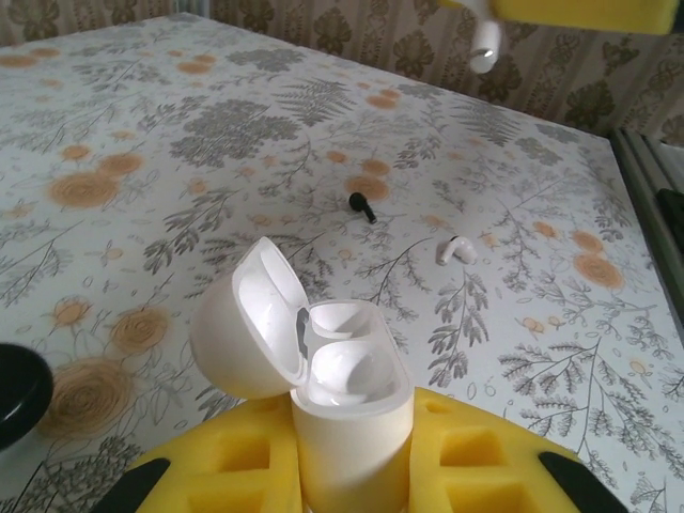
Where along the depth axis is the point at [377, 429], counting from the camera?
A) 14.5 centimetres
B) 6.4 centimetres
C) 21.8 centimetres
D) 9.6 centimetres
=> B
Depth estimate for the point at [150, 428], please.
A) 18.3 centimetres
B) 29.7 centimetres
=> A
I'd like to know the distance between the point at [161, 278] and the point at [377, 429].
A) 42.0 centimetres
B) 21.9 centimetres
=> B
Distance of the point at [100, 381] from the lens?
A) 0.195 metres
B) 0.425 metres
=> A
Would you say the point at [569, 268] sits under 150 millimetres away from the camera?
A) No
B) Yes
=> A
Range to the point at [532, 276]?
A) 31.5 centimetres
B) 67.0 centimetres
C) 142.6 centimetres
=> A
